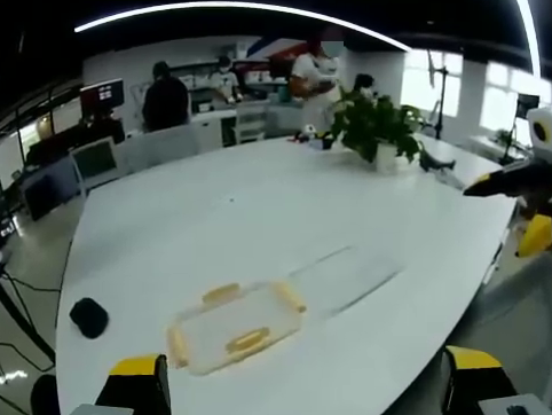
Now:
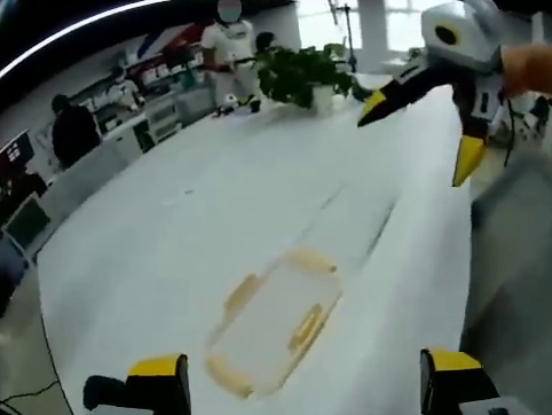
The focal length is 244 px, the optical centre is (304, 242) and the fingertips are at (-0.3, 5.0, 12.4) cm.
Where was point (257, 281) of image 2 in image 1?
[238, 292]
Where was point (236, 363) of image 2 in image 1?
[190, 340]
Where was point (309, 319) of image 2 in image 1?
[253, 335]
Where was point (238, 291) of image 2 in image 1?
[218, 291]
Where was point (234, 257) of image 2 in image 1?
[234, 266]
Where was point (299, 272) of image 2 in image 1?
[273, 300]
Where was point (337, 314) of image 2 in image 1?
[283, 344]
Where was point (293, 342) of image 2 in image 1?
[231, 345]
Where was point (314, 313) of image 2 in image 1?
[260, 333]
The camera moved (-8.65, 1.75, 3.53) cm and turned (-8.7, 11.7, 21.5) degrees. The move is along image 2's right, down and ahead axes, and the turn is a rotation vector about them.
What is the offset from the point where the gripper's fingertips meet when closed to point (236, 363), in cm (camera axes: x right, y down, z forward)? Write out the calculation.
In image 1: (190, 340)
Lens distortion: too large to triangulate
Depth: about 25.0 cm
Right of the camera: about -7.9 cm
Down from the camera: about 13.9 cm
Offset = (right, down, depth) - fingertips = (-7.9, 13.9, 25.0) - (-0.3, 5.0, 12.4) = (-7.6, 8.9, 12.6) cm
Would the fingertips close on that exact spot? no
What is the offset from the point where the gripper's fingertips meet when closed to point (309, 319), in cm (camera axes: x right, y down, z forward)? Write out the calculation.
In image 1: (253, 335)
Lens distortion: small
With the camera's turn undone = (253, 335) rotated by (8.7, -11.7, -21.5) degrees = (235, 320)
Shift in x = 235 - 309 = -74 px
Pixels from centre = 235 - 304 = -69 px
Depth = (focal length * move right - pixels from centre * move ahead) / shift = (244 * (-8.65) - (-69) * 3.53) / (-74) = (-2110.6 - (-243.57)) / (-74) = -1867.03 / (-74) = 25.2 cm
Right of the camera: about 0.5 cm
Down from the camera: about 8.2 cm
Offset = (right, down, depth) - fingertips = (0.5, 8.2, 25.2) - (-0.3, 5.0, 12.4) = (0.8, 3.2, 12.8) cm
Would the fingertips close on that exact spot? no
